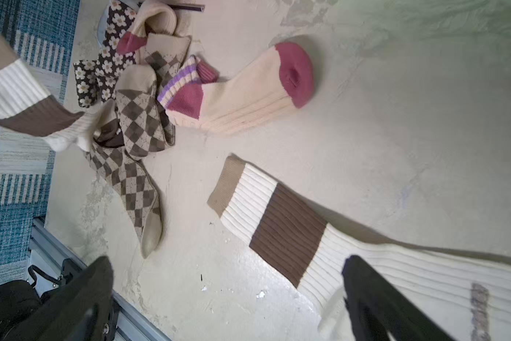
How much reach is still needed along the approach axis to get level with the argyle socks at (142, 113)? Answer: 28.4 centimeters.
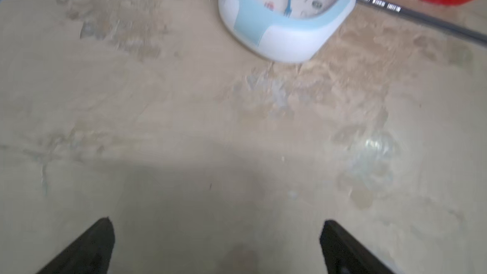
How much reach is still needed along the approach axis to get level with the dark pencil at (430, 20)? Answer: 14.9 centimeters.
